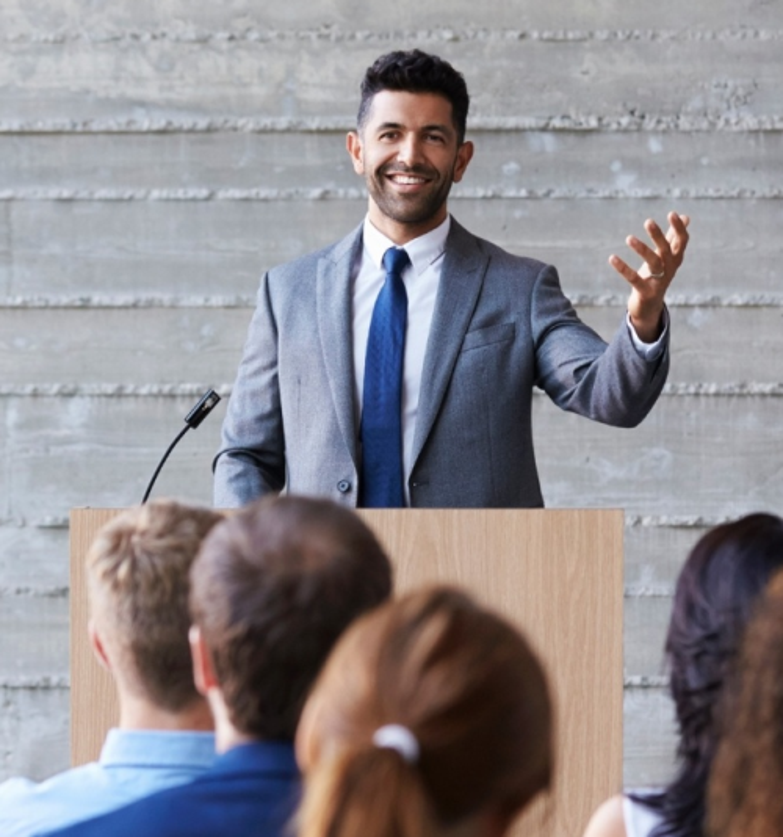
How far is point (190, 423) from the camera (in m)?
4.491
